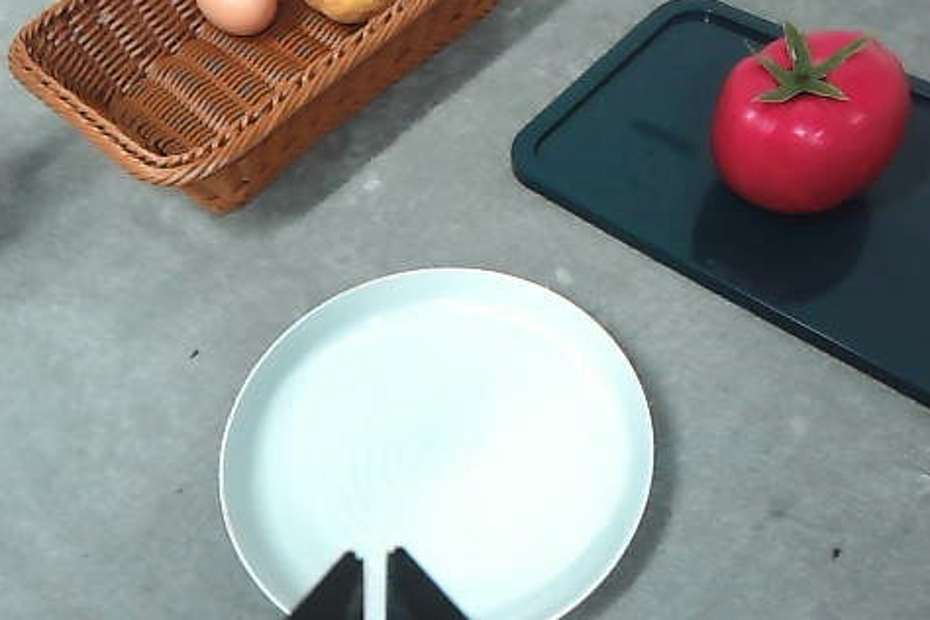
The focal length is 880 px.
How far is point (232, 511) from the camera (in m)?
0.38
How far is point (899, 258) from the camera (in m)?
0.40
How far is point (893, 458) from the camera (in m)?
0.35
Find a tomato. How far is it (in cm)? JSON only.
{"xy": [807, 118], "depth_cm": 37.3}
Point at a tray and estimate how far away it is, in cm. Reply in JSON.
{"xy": [650, 163], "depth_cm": 45.5}
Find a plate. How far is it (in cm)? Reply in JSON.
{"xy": [299, 409], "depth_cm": 41.7}
